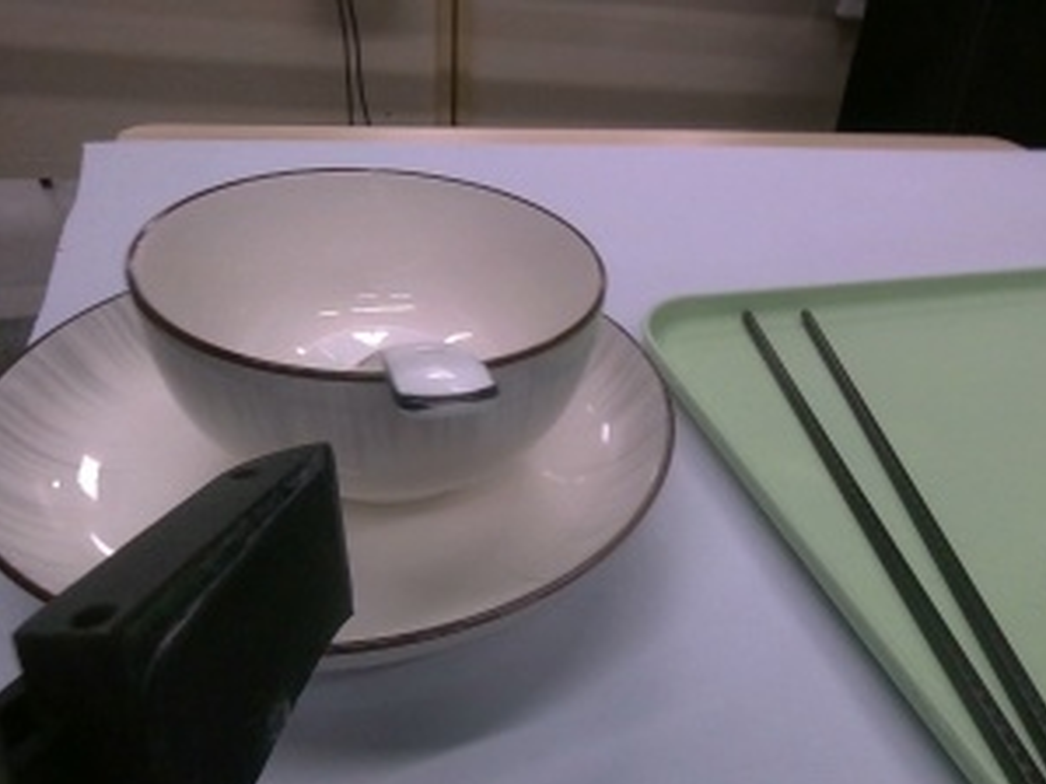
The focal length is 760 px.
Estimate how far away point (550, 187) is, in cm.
44.0
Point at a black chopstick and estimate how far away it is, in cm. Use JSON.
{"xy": [1019, 768], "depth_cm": 18.2}
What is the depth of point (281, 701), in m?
0.075
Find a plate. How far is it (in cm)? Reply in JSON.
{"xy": [89, 453], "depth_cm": 20.8}
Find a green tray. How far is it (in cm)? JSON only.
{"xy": [1016, 362], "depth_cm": 34.8}
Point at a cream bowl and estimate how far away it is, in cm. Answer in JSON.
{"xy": [372, 302], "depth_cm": 23.9}
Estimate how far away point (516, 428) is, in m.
0.183
